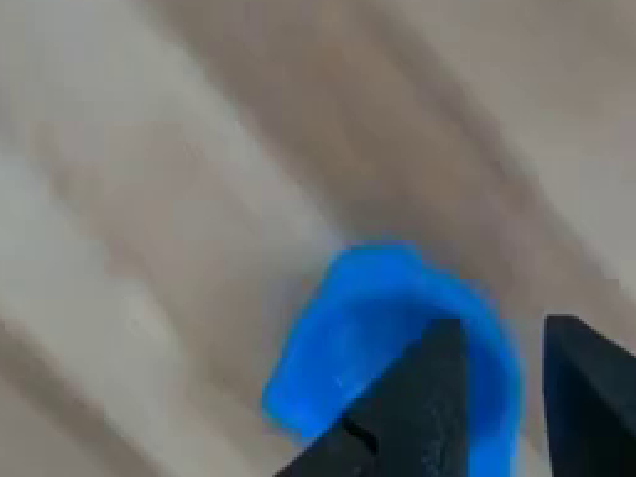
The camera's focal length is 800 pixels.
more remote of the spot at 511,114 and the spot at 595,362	spot at 511,114
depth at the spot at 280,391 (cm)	19
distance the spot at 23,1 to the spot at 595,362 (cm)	16
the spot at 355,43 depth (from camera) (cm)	18
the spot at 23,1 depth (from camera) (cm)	19
